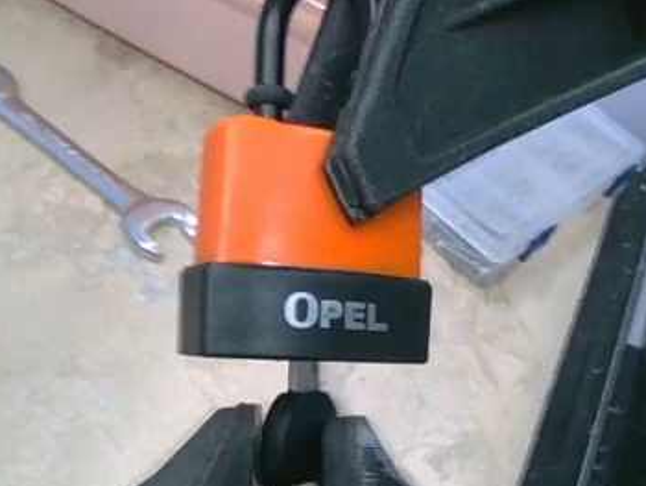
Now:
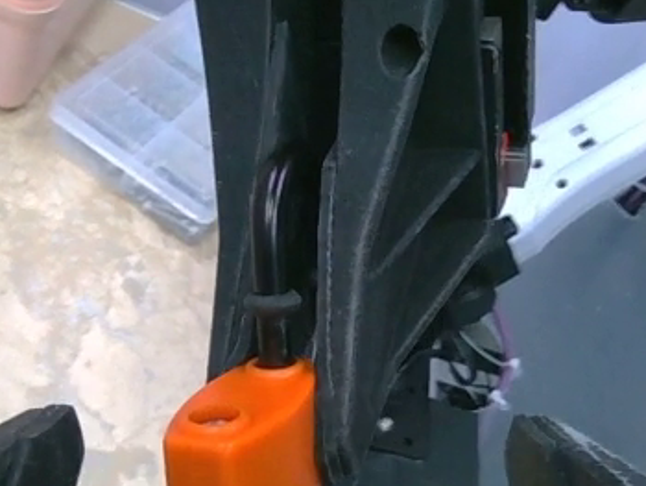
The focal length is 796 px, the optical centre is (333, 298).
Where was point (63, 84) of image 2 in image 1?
hidden
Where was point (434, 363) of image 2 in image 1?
out of view
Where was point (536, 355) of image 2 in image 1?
out of view
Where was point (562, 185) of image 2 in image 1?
out of view
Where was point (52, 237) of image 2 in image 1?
hidden
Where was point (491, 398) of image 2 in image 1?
out of view
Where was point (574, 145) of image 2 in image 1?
out of view
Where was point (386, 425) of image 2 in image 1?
out of view
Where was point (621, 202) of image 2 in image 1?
out of view
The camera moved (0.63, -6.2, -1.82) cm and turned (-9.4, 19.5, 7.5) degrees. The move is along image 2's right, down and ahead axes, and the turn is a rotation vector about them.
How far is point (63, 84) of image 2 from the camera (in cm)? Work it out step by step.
Match in image 1: hidden, so can't triangulate
Estimated depth: about 59.8 cm
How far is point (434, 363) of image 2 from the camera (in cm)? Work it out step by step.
Match in image 1: out of view, so can't triangulate
Estimated depth: about 58.3 cm
